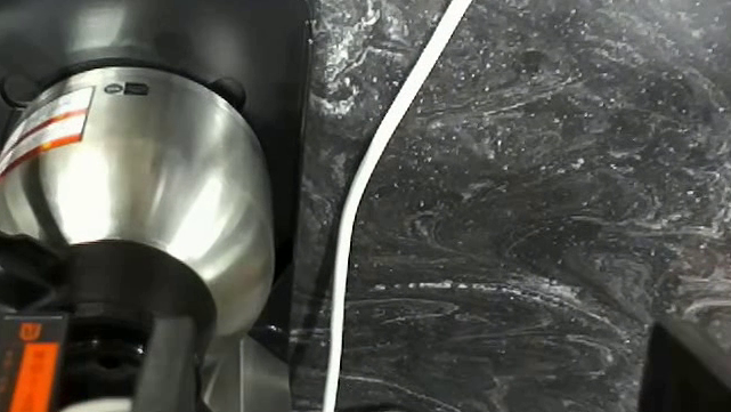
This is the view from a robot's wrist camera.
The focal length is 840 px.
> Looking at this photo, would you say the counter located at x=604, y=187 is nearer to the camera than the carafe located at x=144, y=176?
no
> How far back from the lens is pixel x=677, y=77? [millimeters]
about 563 mm
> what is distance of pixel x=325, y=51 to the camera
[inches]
about 20.4 in
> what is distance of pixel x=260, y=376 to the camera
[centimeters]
about 56.8 cm
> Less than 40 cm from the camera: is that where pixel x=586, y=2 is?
no
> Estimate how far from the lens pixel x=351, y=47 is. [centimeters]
about 51.9 cm
